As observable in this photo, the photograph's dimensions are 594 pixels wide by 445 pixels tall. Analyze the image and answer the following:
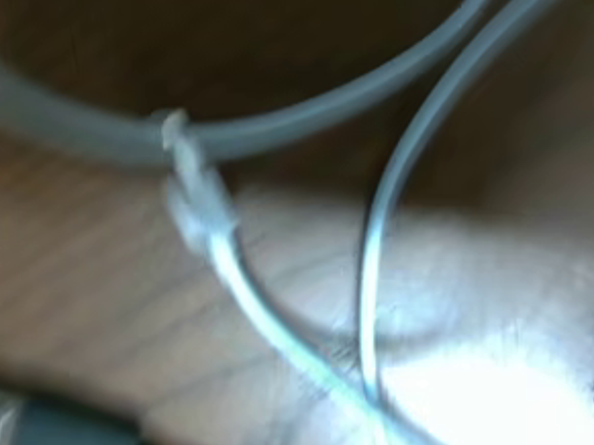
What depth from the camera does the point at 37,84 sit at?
133mm

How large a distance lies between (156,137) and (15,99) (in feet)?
0.10

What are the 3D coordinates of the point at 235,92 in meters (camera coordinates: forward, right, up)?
(0.131, -0.012, 0.026)

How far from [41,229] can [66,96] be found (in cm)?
3.0

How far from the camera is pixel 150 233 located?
0.14 metres

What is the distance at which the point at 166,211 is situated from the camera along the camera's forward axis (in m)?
0.14

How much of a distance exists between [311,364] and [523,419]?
0.150ft

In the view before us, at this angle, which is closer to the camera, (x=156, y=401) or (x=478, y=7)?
(x=478, y=7)

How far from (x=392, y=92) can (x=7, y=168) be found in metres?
0.08

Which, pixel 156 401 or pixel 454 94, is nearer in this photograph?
pixel 454 94

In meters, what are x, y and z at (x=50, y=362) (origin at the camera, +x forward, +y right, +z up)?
(0.149, -0.056, -0.032)

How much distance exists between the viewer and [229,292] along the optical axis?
0.464 feet

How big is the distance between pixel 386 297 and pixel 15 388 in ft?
0.29

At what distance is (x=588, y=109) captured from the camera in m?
0.13

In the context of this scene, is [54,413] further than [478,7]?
Yes

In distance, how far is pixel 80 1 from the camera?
0.13 metres

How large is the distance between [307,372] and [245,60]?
0.07 meters

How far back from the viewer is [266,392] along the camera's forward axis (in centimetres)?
14.7

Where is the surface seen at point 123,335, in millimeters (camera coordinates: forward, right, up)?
(146, -38, -25)

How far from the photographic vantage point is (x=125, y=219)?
139mm

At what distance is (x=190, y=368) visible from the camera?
147mm
